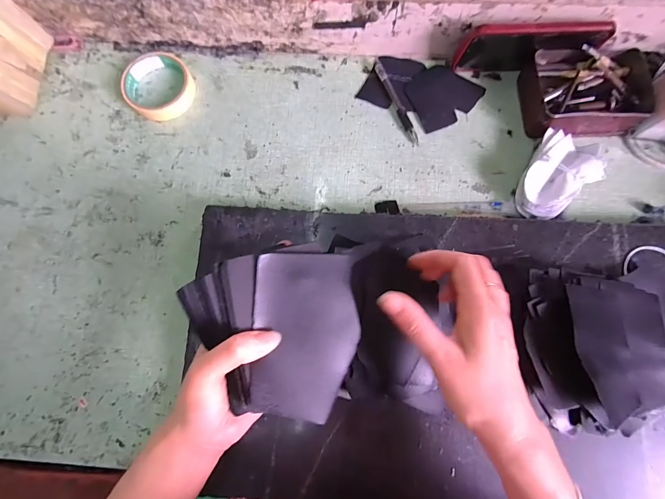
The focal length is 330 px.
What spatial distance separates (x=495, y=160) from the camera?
1.359 feet

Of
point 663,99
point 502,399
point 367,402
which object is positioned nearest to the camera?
point 502,399

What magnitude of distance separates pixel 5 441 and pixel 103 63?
1.577 feet

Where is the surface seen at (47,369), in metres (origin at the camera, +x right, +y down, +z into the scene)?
(-0.323, 0.136, 0.370)

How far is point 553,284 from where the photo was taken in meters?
0.314

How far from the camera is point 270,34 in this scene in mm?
431

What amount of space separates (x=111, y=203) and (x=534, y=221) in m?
0.508

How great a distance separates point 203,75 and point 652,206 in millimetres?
594

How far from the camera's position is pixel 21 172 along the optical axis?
423mm

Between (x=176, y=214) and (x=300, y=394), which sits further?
(x=176, y=214)

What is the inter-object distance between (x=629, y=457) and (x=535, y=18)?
1.569ft

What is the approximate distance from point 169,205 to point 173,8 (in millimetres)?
243

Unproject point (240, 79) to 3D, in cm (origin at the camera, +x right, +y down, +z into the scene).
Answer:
(-12.6, -23.3, 44.7)

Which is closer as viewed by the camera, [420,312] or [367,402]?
[420,312]

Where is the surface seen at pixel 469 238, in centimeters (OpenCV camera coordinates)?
(15.3, -1.3, 36.5)

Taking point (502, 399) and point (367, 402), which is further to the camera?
point (367, 402)

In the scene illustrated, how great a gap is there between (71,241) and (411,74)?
486mm

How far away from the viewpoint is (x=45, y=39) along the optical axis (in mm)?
444

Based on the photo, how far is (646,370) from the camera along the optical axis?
12.04 inches

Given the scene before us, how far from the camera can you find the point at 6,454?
13.90 inches

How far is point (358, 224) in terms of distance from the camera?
37.3cm

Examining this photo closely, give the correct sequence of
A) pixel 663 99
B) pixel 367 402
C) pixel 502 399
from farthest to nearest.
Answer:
1. pixel 663 99
2. pixel 367 402
3. pixel 502 399

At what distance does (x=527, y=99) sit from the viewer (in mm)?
408
